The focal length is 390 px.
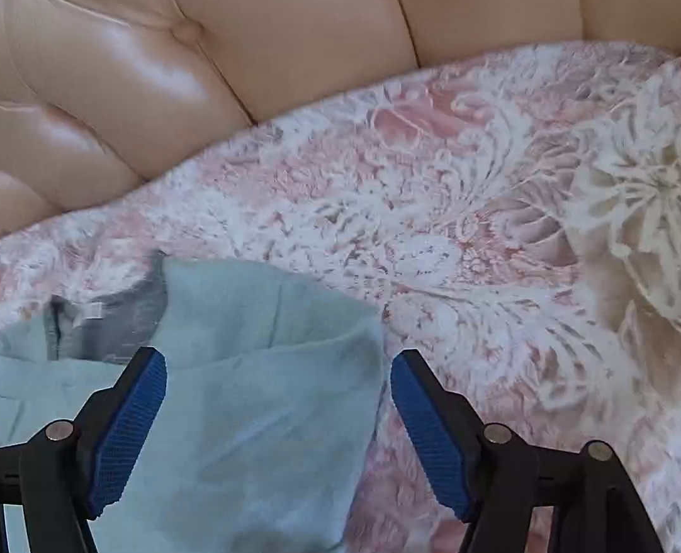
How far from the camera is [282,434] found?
13.1 cm

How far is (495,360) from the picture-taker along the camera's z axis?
0.130 m

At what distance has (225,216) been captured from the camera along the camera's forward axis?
216mm

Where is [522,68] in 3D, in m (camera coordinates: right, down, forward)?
(0.116, -0.121, 0.192)

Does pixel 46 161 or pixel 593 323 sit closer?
pixel 593 323

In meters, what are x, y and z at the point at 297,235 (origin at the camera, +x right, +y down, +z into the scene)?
(-0.021, -0.020, 0.187)

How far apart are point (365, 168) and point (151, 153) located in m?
0.193

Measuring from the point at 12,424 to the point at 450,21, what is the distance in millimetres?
411

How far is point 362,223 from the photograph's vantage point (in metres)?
0.177

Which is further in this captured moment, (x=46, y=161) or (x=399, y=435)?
(x=46, y=161)

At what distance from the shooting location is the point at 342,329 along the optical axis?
0.146 metres

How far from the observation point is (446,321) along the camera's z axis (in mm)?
143

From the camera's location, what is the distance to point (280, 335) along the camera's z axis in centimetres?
14.9

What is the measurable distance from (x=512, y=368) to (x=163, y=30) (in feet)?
0.870

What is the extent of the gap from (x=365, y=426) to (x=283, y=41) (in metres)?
0.225

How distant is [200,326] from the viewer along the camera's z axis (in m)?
0.164

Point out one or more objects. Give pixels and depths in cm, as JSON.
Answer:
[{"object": "tufted peach leather headboard", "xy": [221, 6], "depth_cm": 18.5}, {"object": "bedspread", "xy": [567, 258], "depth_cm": 13.6}]

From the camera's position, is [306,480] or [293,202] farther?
[293,202]
